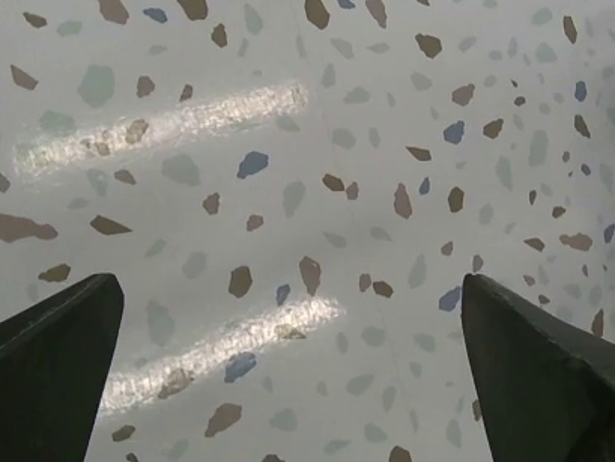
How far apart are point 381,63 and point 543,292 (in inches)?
7.31

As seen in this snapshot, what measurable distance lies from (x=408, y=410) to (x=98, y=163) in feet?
0.709

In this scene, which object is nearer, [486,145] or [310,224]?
[310,224]

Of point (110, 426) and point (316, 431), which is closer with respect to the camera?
point (110, 426)

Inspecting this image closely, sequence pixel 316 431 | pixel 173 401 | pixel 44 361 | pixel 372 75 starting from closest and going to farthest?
pixel 44 361 < pixel 173 401 < pixel 316 431 < pixel 372 75

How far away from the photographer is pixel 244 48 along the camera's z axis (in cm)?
30.7

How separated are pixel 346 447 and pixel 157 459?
101 millimetres

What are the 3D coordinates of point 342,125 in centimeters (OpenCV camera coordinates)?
(2.0, -6.0, 33.0)

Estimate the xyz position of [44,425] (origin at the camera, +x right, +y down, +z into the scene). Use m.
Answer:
(-0.048, 0.035, 0.110)

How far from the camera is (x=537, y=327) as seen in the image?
106mm

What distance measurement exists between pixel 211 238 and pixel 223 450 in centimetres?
10.5

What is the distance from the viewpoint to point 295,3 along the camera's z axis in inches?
12.59

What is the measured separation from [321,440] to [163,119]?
0.186m

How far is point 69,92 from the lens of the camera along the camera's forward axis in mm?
271

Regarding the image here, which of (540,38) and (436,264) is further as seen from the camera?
(540,38)

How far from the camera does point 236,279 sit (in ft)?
0.992

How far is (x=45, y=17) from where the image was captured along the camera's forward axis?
0.878 ft

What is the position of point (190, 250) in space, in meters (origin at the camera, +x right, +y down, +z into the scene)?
(-0.058, 0.009, 0.293)

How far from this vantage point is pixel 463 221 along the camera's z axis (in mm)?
363

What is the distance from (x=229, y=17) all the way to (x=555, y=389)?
26.5 centimetres

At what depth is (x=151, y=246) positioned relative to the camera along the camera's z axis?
0.936ft

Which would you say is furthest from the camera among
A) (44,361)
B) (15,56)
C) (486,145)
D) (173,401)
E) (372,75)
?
(486,145)

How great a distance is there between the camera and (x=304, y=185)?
1.047 feet
